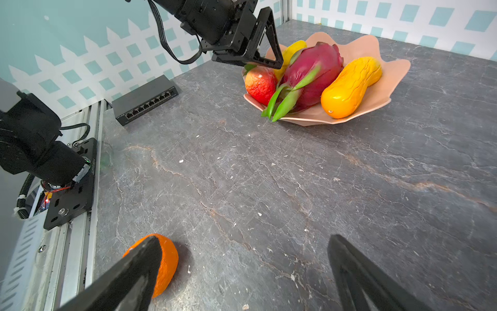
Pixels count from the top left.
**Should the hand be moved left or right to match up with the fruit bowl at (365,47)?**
For the fruit bowl at (365,47), it's right.

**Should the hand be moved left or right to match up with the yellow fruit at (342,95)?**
For the yellow fruit at (342,95), it's right.

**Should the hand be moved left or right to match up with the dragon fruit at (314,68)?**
For the dragon fruit at (314,68), it's right.

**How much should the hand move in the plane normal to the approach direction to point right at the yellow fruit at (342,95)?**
The alignment correction needed for the yellow fruit at (342,95) in the gripper frame is 136 mm to the right and 41 mm up.

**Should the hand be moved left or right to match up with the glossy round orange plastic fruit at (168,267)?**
For the glossy round orange plastic fruit at (168,267), it's left.

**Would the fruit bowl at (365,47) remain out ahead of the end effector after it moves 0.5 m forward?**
no

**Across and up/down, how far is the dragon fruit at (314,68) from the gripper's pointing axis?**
The in-plane displacement from the gripper axis to the dragon fruit at (314,68) amounts to 109 mm to the right and 70 mm up.

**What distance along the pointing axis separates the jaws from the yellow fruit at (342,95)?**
About 177 mm, forward only.

